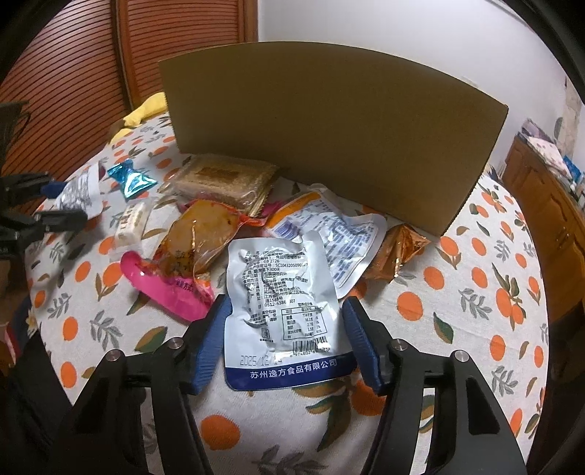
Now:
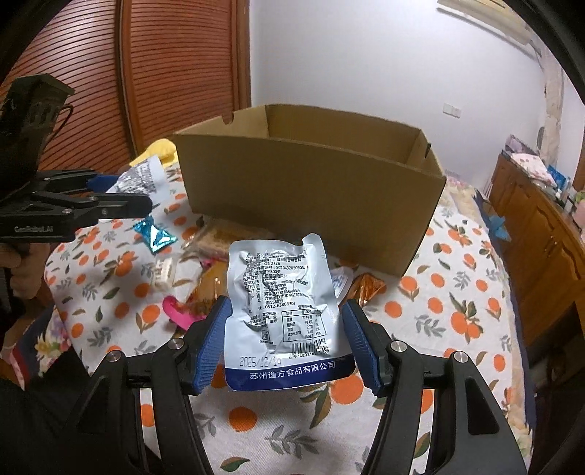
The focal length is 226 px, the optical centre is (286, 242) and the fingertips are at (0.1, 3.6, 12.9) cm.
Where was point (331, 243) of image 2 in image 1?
[352, 184]
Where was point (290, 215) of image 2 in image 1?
[298, 147]
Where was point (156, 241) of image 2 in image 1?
[131, 186]
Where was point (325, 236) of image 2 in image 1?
[344, 175]
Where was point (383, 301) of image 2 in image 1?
[421, 265]
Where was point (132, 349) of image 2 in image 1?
[88, 322]
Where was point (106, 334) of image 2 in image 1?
[64, 303]
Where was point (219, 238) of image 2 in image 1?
[204, 175]
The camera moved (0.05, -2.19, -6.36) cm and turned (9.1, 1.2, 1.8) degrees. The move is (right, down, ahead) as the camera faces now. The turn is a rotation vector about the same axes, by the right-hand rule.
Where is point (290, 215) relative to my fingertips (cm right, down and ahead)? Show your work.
Same point in image 1: (298, 147)
Lens distortion: too large to triangulate
Depth by eye ≈ 24.2 cm
Right of the camera = (x - centre x) · depth / focal length = (290 - 286) · 24.2 / 226 = 0.4 cm
Down from the camera = (y - centre y) · depth / focal length = (215 - 242) · 24.2 / 226 = -2.9 cm
From the fingertips = (right, down, depth) - fingertips = (0.4, -2.9, 24.2) - (0.1, 3.6, 12.9) = (0.3, -6.5, 11.3) cm
Would the fingertips close on that exact spot? no
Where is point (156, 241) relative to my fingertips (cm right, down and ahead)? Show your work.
Same point in image 1: (131, 186)
Lens distortion: too large to triangulate
Depth by eye ≈ 25.8 cm
Right of the camera ≈ -16.9 cm
Down from the camera ≈ -0.1 cm
From the fingertips = (right, down, depth) - fingertips = (-16.9, -0.1, 25.8) - (0.1, 3.6, 12.9) = (-17.0, -3.7, 12.9) cm
Would the fingertips close on that exact spot? no
